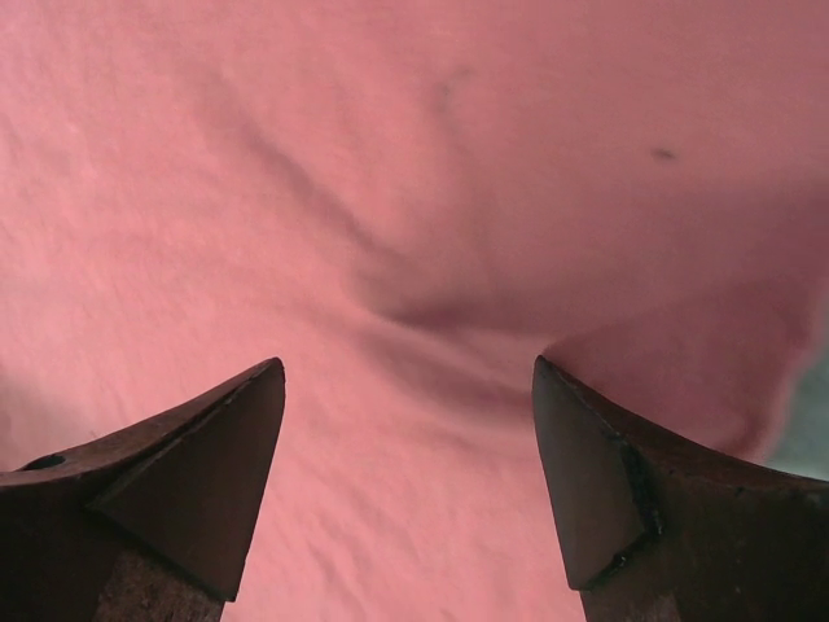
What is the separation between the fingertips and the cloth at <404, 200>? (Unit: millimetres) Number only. 50
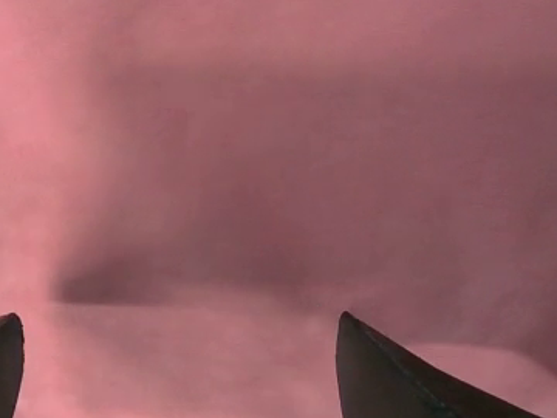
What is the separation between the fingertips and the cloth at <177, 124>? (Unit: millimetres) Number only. 49
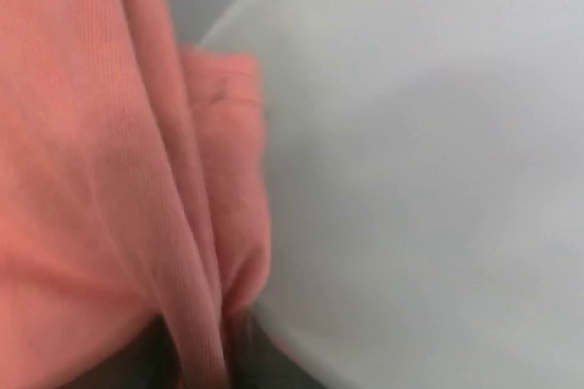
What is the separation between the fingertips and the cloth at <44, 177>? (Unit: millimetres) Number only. 66
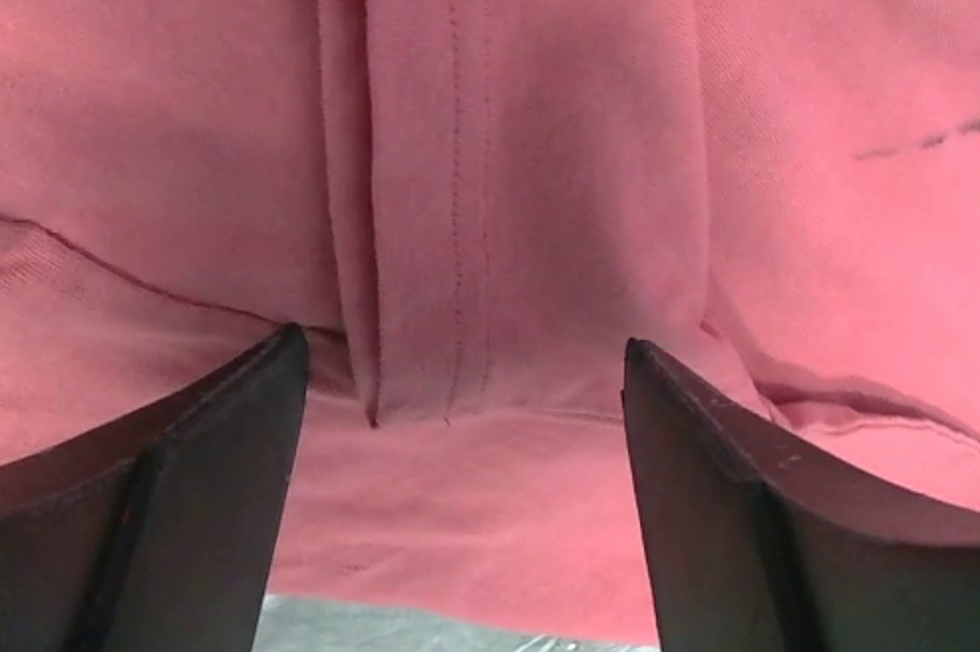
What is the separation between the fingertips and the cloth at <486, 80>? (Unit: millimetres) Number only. 51
